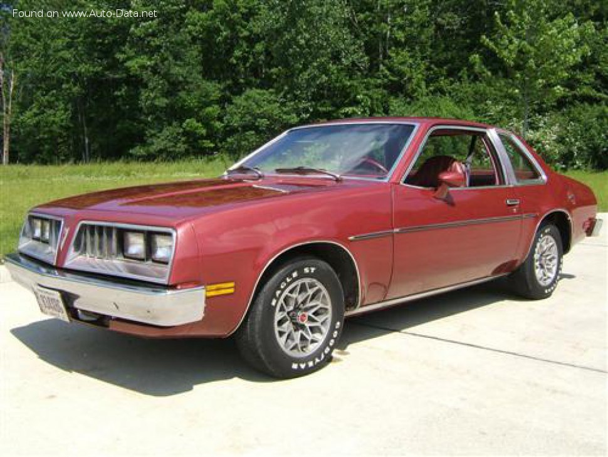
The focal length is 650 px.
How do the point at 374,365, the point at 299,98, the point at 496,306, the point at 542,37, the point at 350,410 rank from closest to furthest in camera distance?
1. the point at 350,410
2. the point at 374,365
3. the point at 496,306
4. the point at 542,37
5. the point at 299,98

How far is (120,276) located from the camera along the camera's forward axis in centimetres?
361

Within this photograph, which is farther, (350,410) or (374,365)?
(374,365)

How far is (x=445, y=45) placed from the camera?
41.5 metres

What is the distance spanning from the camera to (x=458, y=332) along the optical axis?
199 inches

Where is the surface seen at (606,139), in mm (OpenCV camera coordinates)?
(12305, -3621, 26641)

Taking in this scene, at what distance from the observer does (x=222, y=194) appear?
4.18 m

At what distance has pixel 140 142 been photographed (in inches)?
1702

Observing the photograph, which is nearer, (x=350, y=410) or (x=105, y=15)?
(x=350, y=410)

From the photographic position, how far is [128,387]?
3885 mm

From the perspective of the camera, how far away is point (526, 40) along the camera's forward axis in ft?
84.8

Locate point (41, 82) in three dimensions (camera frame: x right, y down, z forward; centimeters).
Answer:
(-1813, -1007, 4516)

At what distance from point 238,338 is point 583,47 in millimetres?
25682

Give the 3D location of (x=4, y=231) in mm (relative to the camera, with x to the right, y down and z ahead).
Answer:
(-4175, 35, 9133)

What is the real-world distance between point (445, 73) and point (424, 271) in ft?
124

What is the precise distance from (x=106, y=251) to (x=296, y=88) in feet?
112

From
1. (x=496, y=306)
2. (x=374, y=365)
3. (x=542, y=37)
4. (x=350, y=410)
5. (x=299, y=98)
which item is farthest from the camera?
(x=299, y=98)

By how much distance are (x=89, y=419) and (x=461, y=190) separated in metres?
3.13

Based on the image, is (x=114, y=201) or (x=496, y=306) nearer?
(x=114, y=201)

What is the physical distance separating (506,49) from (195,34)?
70.5 feet

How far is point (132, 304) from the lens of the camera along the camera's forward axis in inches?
135

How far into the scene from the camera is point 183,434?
10.7 ft

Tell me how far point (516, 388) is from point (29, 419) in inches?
109
